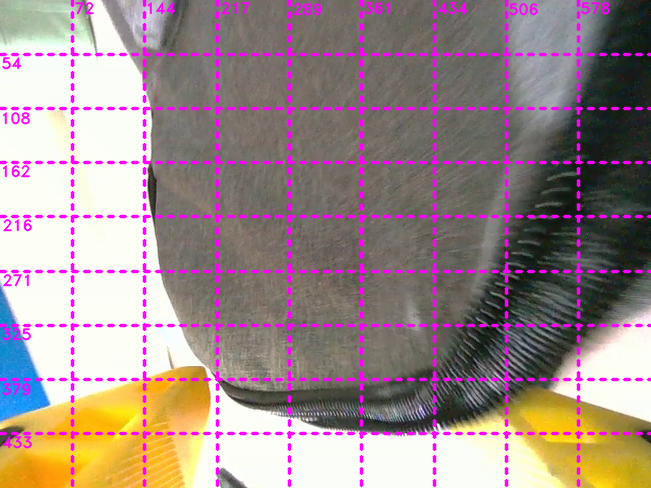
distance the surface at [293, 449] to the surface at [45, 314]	0.432 m
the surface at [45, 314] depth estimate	0.558 m
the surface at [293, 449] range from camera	0.343 m
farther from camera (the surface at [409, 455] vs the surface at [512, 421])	The surface at [409, 455]
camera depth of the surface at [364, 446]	0.265 m
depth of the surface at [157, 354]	0.521 m
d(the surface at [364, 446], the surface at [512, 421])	0.224 m
